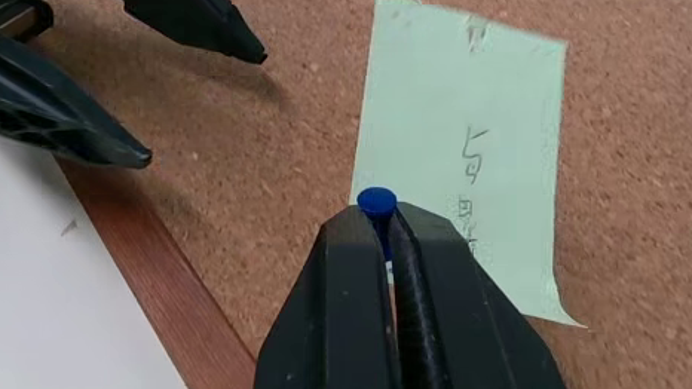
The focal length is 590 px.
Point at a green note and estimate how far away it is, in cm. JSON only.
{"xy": [461, 119], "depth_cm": 13.5}
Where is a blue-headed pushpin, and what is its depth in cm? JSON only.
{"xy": [377, 201], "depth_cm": 10.0}
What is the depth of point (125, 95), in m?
0.216
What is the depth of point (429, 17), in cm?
14.4
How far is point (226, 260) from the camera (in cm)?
17.5
